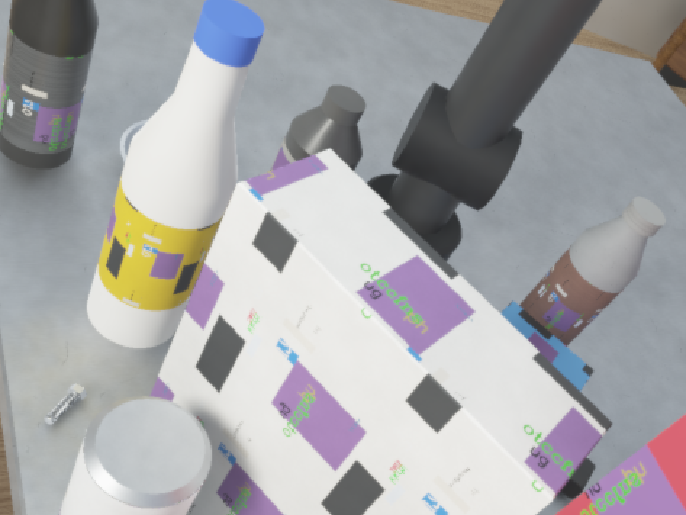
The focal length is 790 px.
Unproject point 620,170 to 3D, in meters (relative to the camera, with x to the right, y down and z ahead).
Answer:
(0.345, -0.108, 0.978)

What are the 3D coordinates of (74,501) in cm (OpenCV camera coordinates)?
(-11.5, 10.4, 34.0)

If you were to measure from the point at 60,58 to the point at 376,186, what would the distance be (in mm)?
268

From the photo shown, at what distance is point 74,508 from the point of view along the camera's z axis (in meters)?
0.34

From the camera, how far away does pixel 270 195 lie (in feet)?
1.03

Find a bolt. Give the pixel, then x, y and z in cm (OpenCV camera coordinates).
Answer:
(65,402), at (-16.2, 8.6, 47.3)

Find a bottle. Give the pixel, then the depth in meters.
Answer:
(593, 270), 0.607 meters

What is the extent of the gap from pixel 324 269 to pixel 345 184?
0.173 ft

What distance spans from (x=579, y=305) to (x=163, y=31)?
46.1 centimetres

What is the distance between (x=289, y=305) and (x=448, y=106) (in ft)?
1.09

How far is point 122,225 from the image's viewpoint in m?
0.46

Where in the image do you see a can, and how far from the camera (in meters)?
(124, 502), 0.316 meters

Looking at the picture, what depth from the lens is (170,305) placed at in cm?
50.3

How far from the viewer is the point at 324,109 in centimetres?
58.7

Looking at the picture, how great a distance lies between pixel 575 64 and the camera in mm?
1136

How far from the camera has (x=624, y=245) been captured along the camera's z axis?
23.46 inches

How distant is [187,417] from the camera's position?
13.74 inches
